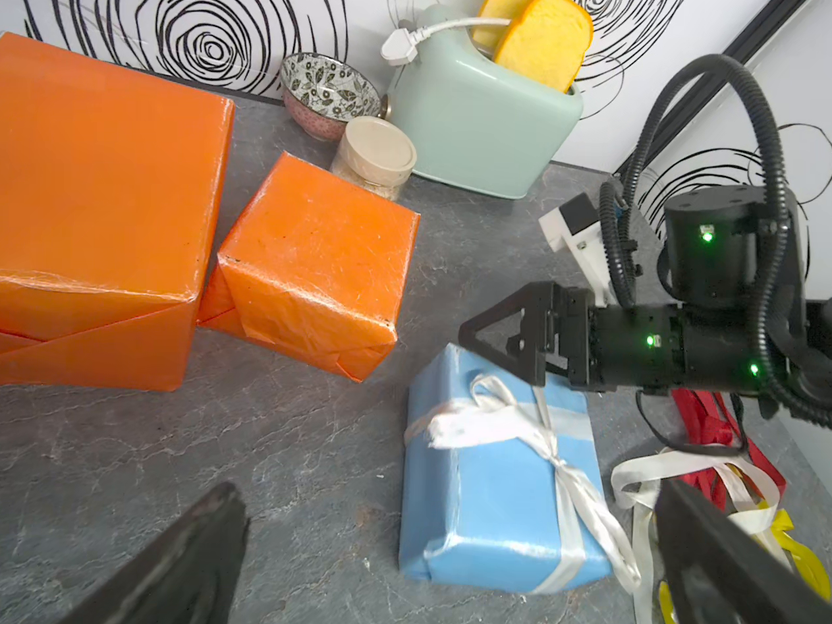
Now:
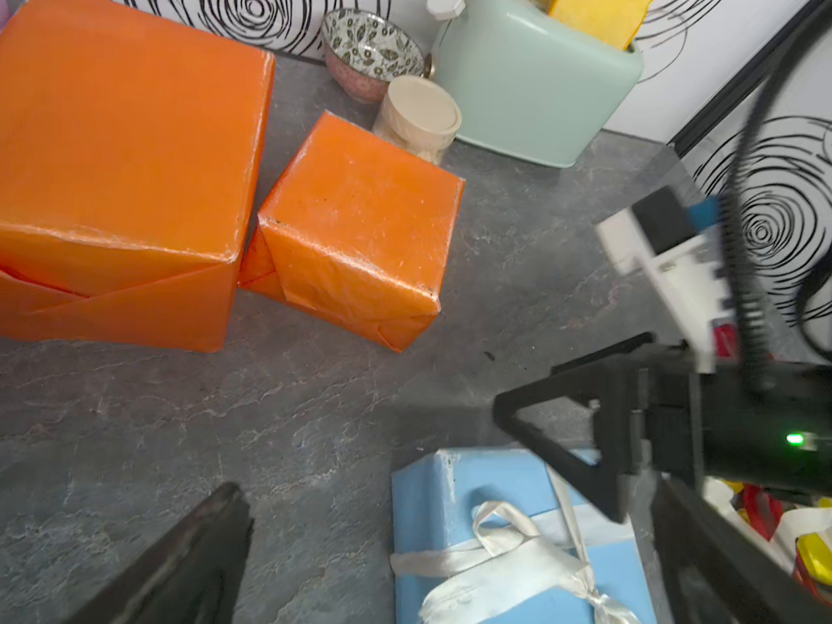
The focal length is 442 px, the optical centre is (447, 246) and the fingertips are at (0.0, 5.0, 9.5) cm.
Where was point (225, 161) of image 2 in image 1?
[184, 204]
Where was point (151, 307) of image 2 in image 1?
[109, 348]
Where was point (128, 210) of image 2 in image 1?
[88, 255]
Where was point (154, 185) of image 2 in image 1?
[113, 230]
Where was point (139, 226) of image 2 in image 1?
[98, 270]
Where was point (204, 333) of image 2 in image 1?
[162, 371]
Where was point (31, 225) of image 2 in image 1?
out of view
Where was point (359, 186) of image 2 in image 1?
[317, 223]
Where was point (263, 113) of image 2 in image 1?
[223, 157]
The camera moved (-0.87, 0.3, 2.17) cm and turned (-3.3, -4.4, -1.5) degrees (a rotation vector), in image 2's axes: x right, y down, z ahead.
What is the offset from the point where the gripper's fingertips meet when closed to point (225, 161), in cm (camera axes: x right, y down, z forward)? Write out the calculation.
In image 1: (184, 204)
Lens distortion: small, but non-square pixels can throw off triangulation
Estimated depth ≈ 25.8 cm
Right of the camera ≈ -12.9 cm
Down from the camera ≈ -4.7 cm
Offset = (right, down, depth) − fingertips = (-12.9, -4.7, 25.8) − (0.0, 5.0, 9.5) = (-12.9, -9.7, 16.3) cm
Between the fingers? no
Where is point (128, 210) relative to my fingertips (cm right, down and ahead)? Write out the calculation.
In image 1: (88, 255)
Lens distortion: small
Corrected for the turn = (88, 255) rotated by (3.3, 4.4, 1.5) degrees = (141, 221)
Shift in x = 141 − 128 = 13 px
Pixels from centre = 141 − 447 = -306 px
Depth = (focal length × move right − pixels from centre × move ahead) / shift = (442 × (-0.87) − (-306) × 2.17) / 13 = (-384.54 − (-664.02)) / 13 = 279.48 / 13 = 21.5 cm
Right of the camera = (x − centre x) × depth / focal length = (128 − 447) × 21.5 / 442 = -15.5 cm
Down from the camera = (y − centre y) × depth / focal length = (210 − 246) × 21.5 / 442 = -1.8 cm
Offset = (right, down, depth) − fingertips = (-15.5, -1.8, 21.5) − (0.0, 5.0, 9.5) = (-15.5, -6.8, 12.0) cm
Between the fingers? no
